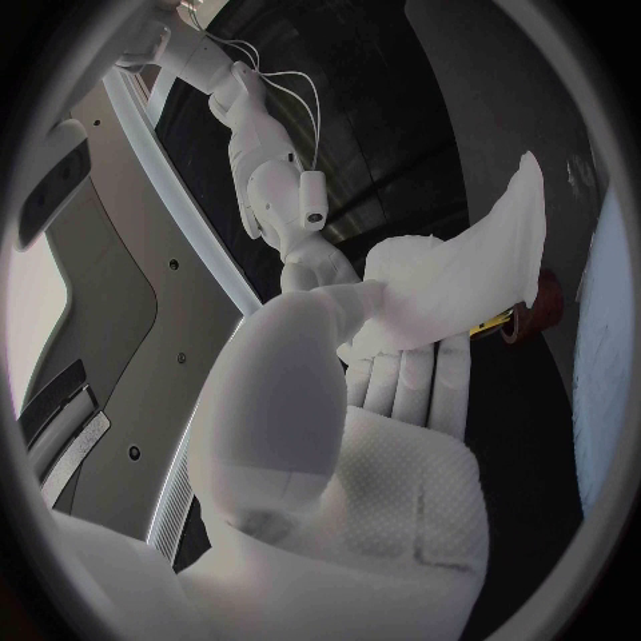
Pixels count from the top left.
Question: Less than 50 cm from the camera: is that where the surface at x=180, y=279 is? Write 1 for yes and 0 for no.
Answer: 0

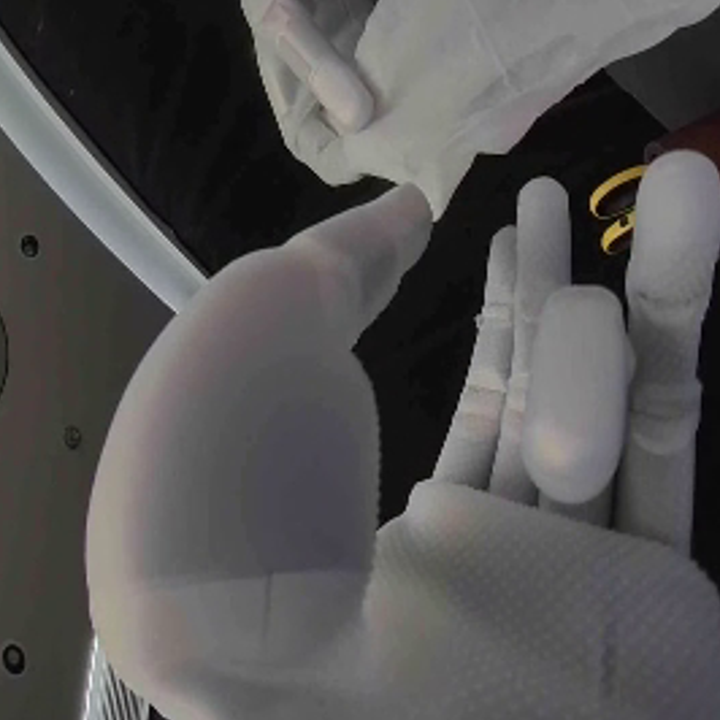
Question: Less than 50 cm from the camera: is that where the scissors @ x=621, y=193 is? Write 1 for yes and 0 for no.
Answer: 1

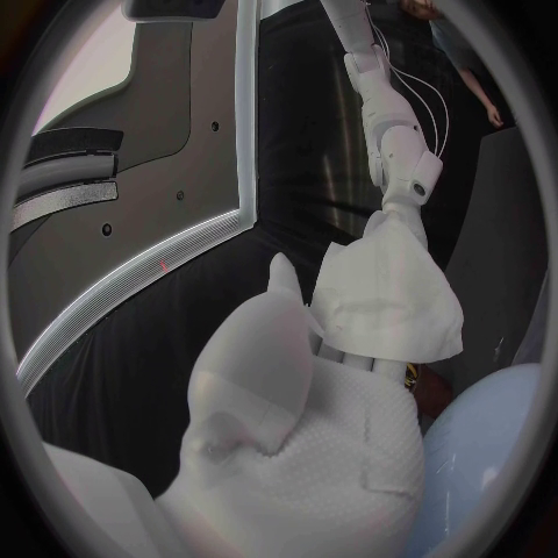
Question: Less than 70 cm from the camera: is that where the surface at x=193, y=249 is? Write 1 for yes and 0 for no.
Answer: 0

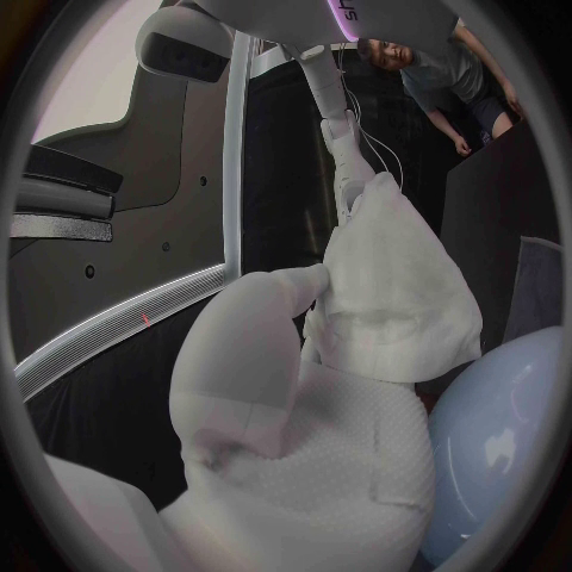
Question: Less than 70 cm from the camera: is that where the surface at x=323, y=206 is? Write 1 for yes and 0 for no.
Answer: 0

